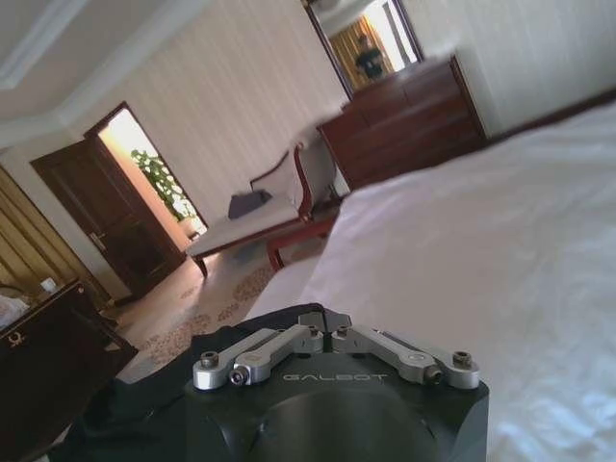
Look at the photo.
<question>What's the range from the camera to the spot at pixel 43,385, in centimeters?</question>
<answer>About 258.5 centimeters from the camera.</answer>
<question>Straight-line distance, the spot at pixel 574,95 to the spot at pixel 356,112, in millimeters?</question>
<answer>Approximately 1632 millimeters.</answer>
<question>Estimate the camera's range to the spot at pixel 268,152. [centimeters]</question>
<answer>The depth is 394.9 centimeters.</answer>
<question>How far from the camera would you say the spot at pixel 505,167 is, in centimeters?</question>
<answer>It's 120.6 centimeters away.</answer>
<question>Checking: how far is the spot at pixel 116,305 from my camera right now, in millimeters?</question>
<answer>It's 4896 millimeters away.</answer>
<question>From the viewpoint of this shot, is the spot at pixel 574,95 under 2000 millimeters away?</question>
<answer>Nope</answer>
